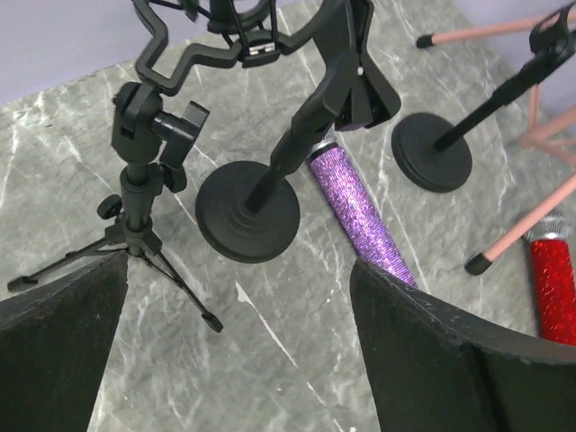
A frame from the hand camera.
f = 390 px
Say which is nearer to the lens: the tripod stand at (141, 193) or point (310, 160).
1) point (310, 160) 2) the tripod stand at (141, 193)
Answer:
2
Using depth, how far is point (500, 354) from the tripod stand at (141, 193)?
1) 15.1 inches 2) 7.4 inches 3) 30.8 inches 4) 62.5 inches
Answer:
2
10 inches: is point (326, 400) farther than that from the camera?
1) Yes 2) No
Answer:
1
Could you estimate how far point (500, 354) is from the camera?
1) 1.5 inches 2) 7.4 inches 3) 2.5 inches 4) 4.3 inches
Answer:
3
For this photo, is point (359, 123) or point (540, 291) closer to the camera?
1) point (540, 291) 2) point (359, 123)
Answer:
2
